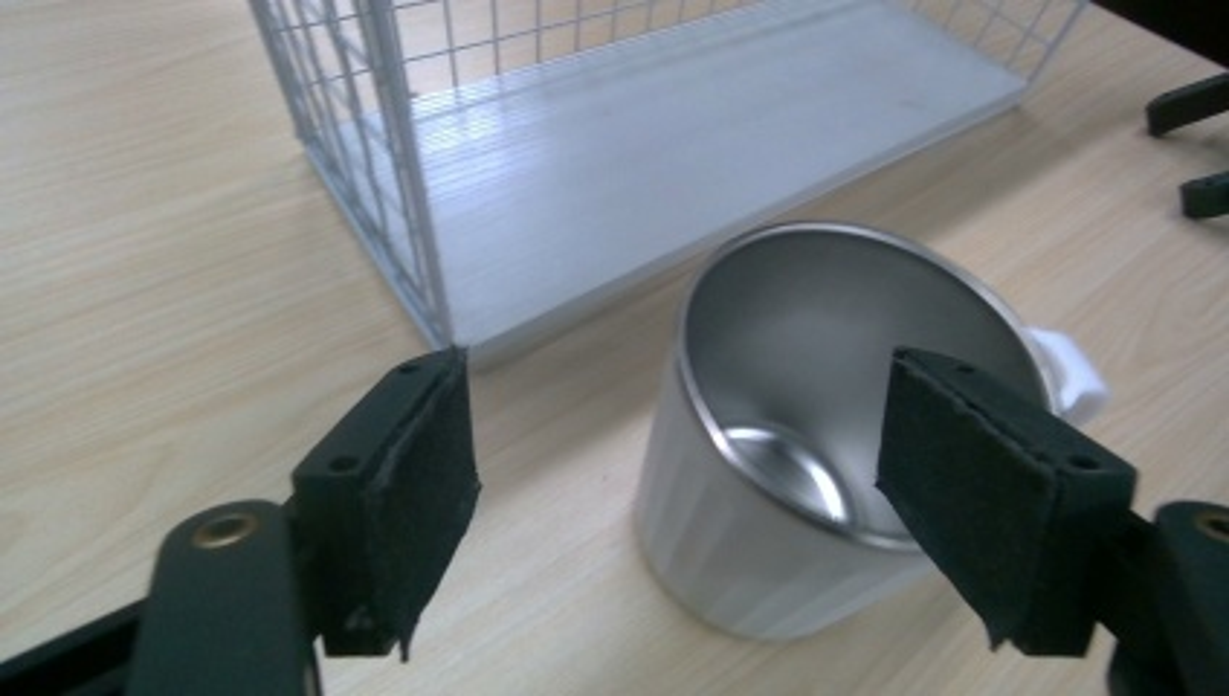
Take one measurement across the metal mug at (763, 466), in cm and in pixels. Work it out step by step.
Actual size ~ 12.4 cm
Opposite edges: (653, 571), (967, 273)
Size in the image = sqrt((967 - 653)**2 + (571 - 273)**2) = 433 px
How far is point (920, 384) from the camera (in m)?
0.091
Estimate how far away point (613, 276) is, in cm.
26.2
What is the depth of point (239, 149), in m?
0.305
